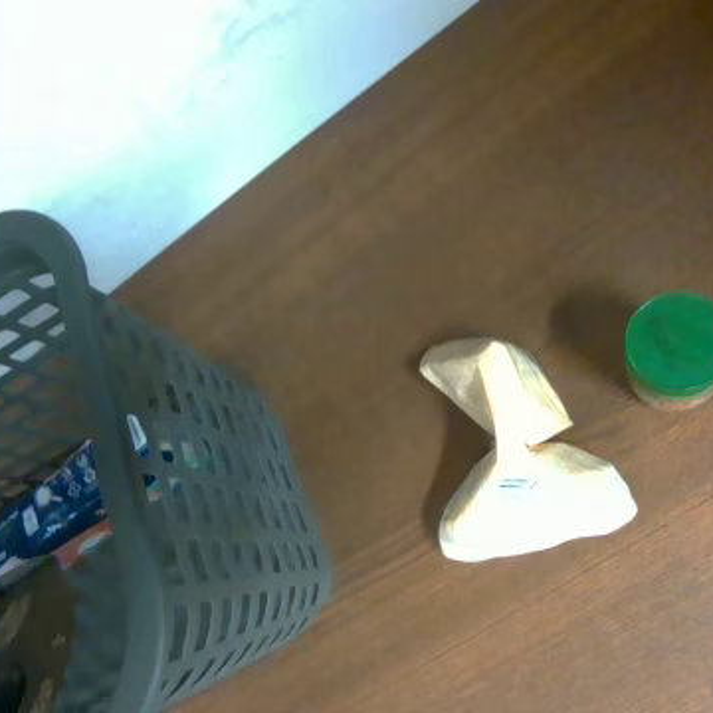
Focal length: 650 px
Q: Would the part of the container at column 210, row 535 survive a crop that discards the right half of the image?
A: Yes.
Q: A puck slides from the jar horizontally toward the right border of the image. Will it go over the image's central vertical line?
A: No.
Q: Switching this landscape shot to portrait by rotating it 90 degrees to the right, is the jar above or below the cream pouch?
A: Below.
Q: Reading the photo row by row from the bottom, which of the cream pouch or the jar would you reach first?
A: The cream pouch.
